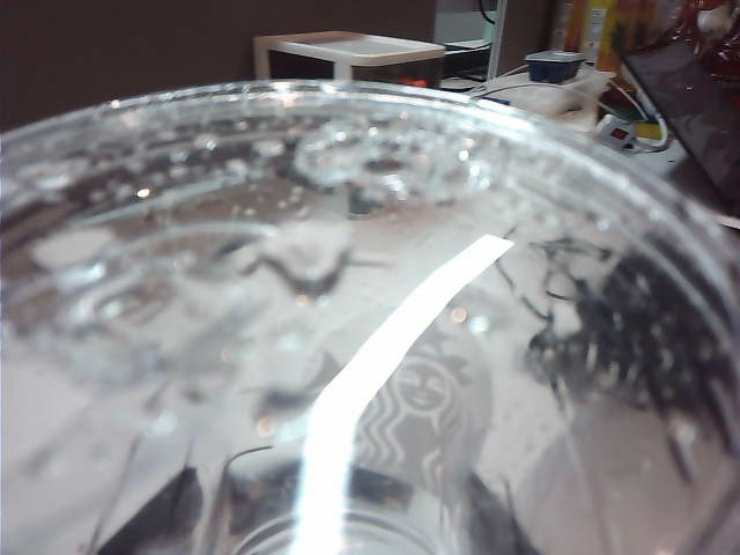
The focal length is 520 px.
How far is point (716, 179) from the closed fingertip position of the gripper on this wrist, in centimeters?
65.8

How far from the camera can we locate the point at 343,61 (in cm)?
47.9

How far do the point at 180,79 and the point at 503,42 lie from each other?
2.034ft

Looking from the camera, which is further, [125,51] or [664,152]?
[664,152]

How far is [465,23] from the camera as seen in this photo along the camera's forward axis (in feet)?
4.342

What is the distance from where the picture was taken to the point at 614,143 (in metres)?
0.772

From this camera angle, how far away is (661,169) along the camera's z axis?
71.3cm

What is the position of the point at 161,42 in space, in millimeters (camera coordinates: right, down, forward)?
(-198, -215, 478)

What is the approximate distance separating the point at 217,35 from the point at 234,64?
0.106 feet

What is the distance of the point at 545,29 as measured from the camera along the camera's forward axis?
1.011 m

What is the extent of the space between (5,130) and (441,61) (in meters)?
0.394

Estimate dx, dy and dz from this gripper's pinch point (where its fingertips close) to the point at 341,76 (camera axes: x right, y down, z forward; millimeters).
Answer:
(-26, -224, 390)

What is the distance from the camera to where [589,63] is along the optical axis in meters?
1.001

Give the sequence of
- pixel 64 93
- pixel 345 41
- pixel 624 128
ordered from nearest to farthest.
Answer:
pixel 64 93, pixel 345 41, pixel 624 128

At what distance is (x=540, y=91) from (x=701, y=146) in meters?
0.260

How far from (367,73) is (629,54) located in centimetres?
32.5

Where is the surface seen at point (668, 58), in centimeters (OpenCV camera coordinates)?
(35.5, -27.1, 64.8)

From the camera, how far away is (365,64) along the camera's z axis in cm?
47.7

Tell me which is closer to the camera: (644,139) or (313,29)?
(313,29)

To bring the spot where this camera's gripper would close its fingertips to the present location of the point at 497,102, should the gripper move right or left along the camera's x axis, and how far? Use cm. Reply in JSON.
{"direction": "right", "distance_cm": 19.1}

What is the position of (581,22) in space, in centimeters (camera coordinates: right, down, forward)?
(37.6, -47.9, 98.7)

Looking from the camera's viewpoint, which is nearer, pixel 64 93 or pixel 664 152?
pixel 64 93

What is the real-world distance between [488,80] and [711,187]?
0.432 metres

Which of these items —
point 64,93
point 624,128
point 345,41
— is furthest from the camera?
point 624,128

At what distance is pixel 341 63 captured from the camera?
1.578ft

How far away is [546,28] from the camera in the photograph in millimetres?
1013
